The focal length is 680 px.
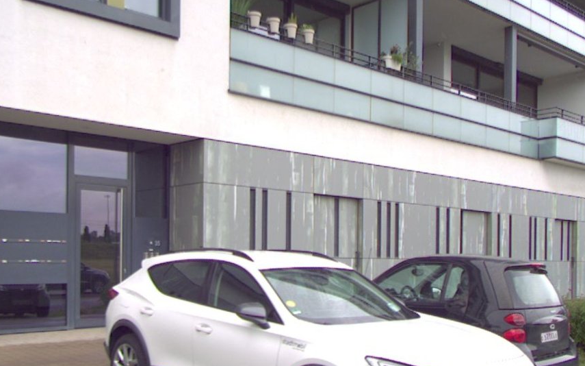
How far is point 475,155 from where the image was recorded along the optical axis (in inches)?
717

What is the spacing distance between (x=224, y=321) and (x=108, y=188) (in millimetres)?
6872

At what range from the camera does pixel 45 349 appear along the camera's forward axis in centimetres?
901

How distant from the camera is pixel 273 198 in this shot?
42.7 feet

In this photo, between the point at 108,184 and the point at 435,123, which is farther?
the point at 435,123

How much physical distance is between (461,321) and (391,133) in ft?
34.1

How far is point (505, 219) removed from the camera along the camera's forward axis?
19129 millimetres

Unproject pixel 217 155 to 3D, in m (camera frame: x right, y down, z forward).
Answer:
(-1.34, -0.47, 12.13)

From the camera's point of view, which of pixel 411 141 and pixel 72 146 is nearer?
pixel 72 146

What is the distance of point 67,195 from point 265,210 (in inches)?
146

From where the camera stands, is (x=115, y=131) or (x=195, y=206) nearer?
(x=115, y=131)

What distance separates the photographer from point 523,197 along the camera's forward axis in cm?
1986

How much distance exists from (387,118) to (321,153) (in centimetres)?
239

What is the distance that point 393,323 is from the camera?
5.03m

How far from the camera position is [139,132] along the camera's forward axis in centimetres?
1163

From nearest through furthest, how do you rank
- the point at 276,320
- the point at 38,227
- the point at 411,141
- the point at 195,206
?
1. the point at 276,320
2. the point at 38,227
3. the point at 195,206
4. the point at 411,141

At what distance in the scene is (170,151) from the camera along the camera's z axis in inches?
499

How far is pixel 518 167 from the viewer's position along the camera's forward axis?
19.8m

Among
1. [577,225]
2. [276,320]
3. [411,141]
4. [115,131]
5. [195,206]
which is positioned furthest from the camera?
[577,225]

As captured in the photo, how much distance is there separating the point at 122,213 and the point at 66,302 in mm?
1840

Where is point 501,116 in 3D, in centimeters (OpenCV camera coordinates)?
(563, -167, 1928)

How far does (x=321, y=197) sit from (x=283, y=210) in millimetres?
1278

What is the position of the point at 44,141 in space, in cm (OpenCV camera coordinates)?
(-453, -74, 1222)
